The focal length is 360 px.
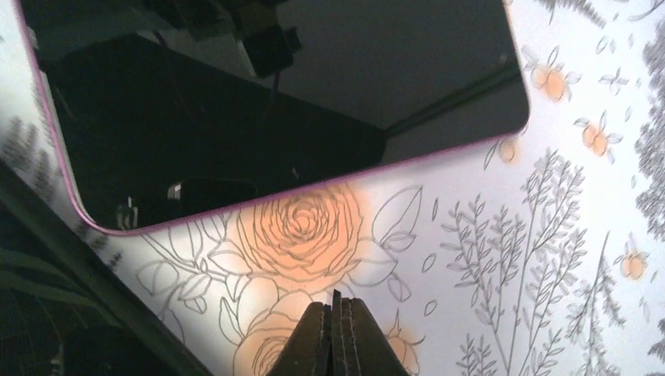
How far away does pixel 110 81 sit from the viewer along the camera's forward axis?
86mm

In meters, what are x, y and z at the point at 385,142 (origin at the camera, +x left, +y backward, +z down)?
(-0.016, -0.111, -0.014)

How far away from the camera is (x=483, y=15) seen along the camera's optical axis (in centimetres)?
13.0

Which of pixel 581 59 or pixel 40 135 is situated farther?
pixel 581 59

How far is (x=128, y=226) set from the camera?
0.084 meters

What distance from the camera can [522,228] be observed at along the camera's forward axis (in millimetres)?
141

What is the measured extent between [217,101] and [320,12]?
1.68 inches

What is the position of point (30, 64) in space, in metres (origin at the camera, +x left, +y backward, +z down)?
(0.073, -0.086, -0.030)

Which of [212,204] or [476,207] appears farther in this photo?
[476,207]

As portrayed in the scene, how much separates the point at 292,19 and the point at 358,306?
82 millimetres

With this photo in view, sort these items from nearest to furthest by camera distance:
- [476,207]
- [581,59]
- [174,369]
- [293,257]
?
[174,369], [293,257], [476,207], [581,59]

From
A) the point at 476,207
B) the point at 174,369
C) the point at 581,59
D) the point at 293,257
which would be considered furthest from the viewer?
the point at 581,59

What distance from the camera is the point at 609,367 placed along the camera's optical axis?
0.155 metres

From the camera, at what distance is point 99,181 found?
8.3 centimetres

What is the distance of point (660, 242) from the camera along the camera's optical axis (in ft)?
0.574

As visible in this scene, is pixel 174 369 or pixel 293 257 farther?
pixel 293 257

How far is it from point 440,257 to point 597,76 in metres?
0.122

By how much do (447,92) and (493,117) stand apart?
0.80 inches

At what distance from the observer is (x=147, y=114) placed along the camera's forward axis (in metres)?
0.088

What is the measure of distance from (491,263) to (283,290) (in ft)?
0.264

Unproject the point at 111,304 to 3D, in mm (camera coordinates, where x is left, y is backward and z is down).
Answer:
(50, -79, 26)

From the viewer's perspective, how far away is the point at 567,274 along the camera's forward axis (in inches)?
5.88
